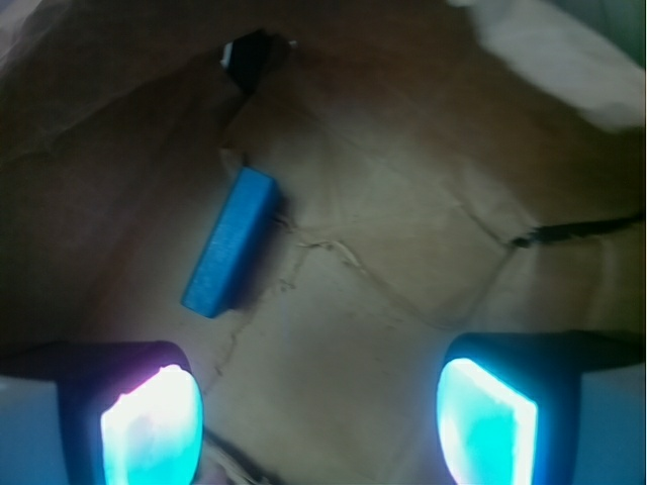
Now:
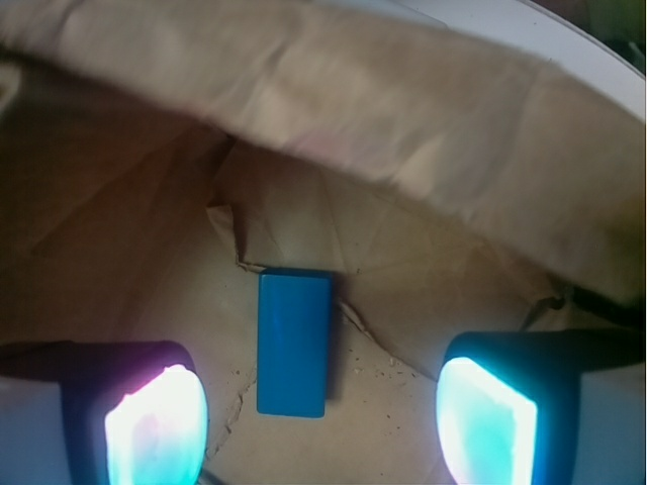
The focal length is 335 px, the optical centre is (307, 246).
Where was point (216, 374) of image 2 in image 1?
[210, 315]
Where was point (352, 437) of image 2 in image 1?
[344, 374]
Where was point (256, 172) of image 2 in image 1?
[264, 127]
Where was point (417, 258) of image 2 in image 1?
[405, 210]
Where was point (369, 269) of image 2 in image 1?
[363, 218]
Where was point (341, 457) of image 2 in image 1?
[333, 395]
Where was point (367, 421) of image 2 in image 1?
[359, 358]
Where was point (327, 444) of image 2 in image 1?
[319, 382]
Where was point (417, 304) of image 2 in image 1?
[405, 250]
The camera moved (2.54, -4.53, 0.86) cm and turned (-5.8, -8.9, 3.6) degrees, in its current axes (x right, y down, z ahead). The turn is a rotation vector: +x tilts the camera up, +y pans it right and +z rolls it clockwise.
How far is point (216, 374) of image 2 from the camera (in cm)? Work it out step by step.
In image 1: (210, 315)
Lens distortion: small
With the camera's turn undone = (210, 315) rotated by (5.8, 8.9, -3.6) degrees = (269, 283)
Shift in y = 283 − 374 = -91 px
Pixels from centre = 283 − 246 = 37 px
Depth = (focal length × move down − pixels from centre × move ahead) ÷ shift = (335 × (-4.53) − 37 × 0.86) ÷ (-91) = (-1517.55 − 31.82) ÷ (-91) = -1549.37 ÷ (-91) = 17.0 cm
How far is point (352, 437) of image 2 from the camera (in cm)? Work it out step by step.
In image 1: (344, 374)
Lens distortion: small
With the camera's turn undone = (344, 374) rotated by (5.8, 8.9, -3.6) degrees = (403, 336)
Shift in y = 336 − 437 = -101 px
Pixels from centre = 336 − 246 = 90 px
Depth = (focal length × move down − pixels from centre × move ahead) ÷ shift = (335 × (-4.53) − 90 × 0.86) ÷ (-101) = (-1517.55 − 77.4) ÷ (-101) = -1594.95 ÷ (-101) = 15.8 cm
